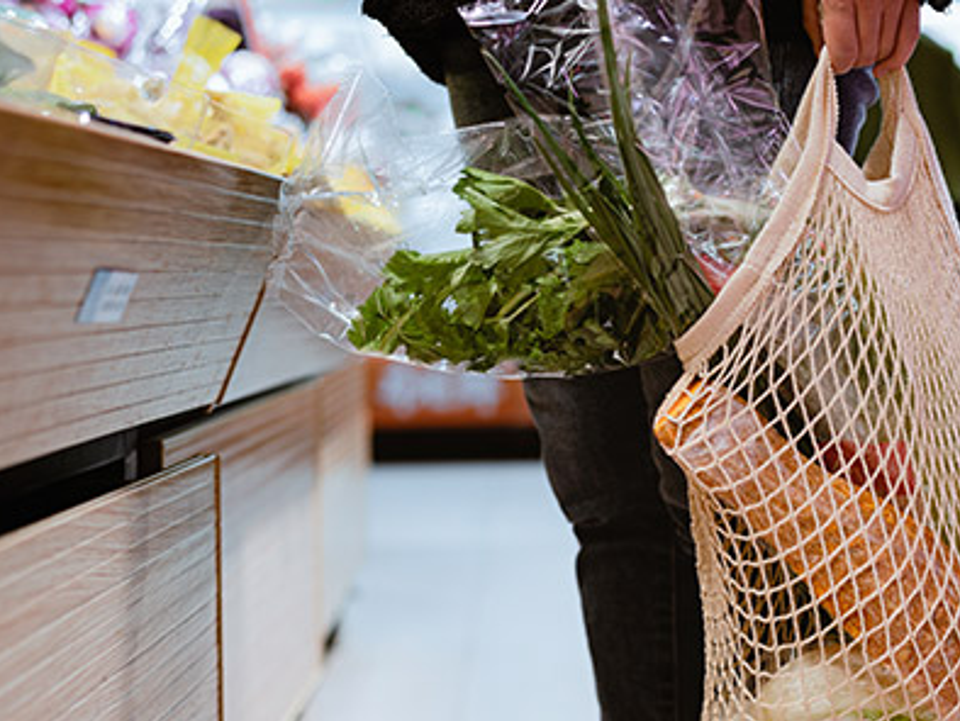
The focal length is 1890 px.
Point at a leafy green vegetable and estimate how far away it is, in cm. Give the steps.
Position in the image: (510, 291)
Edges: (376, 288), (644, 300)
Span in pixels = √((644 - 376)² + (300 - 288)²) = 268 px
Physical span ≈ 18.1 cm
Distance = focal length × physical span / span in pixels = 1890 × 18.1 / 268 = 127.6 cm
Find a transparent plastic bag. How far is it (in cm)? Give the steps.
Position in the image: (417, 249)
Edges: (296, 176), (661, 347)
Span in pixels = √((661 - 296)² + (347 - 176)²) = 403 px
Physical span ≈ 27.9 cm
Distance = focal length × physical span / span in pixels = 1890 × 27.9 / 403 = 130.8 cm
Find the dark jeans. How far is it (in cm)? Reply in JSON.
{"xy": [663, 602], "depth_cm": 150.9}
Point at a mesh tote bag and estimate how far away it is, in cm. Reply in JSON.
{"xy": [873, 500], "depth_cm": 121.2}
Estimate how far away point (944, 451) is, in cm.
126.6
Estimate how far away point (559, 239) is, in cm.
127.2
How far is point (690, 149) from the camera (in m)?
1.30
